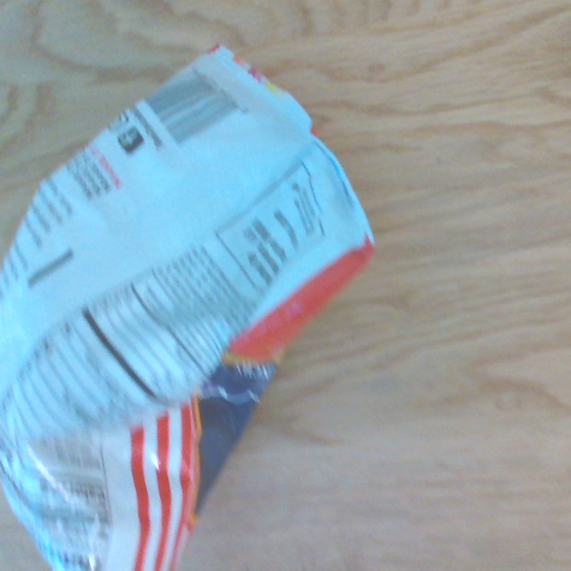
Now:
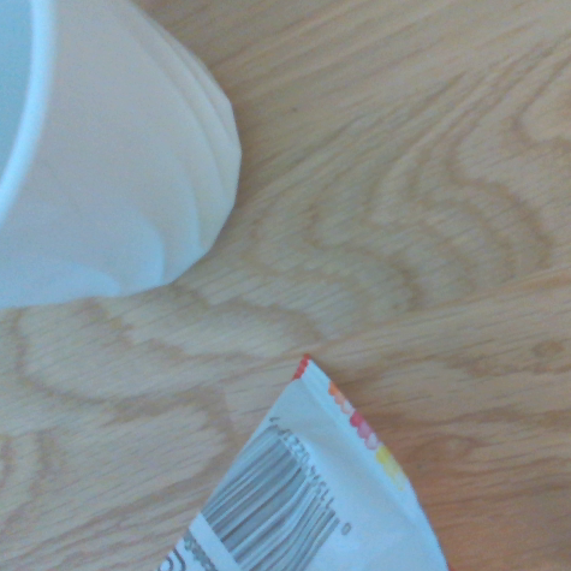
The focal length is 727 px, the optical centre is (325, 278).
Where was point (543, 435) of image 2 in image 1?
[364, 118]
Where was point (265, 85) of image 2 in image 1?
out of view
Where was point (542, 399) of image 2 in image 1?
[368, 97]
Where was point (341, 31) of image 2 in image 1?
out of view
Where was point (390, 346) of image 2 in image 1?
[285, 56]
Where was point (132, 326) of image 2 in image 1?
[119, 21]
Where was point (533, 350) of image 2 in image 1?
[368, 68]
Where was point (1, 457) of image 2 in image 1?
[9, 97]
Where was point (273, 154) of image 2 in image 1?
out of view
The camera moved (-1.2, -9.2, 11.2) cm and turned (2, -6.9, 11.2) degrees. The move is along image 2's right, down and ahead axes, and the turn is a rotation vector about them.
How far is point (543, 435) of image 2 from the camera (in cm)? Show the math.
In image 1: (364, 118)
Lens distortion: small
With the camera's turn undone = (364, 118) rotated by (-2, 6.9, -11.2) degrees = (422, 130)
Shift in y = 130 - 435 = -305 px
Pixels from centre = 130 - 278 = -148 px
Depth = (focal length * move down - pixels from centre * move ahead) / shift = (727 * (-9.2) - (-148) * 11.2) / (-305) = (-6688.4 - (-1657.6)) / (-305) = -5030.8 / (-305) = 16.5 cm
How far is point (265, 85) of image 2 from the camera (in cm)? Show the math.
In image 1: out of view, so can't triangulate
Depth: about 19.1 cm
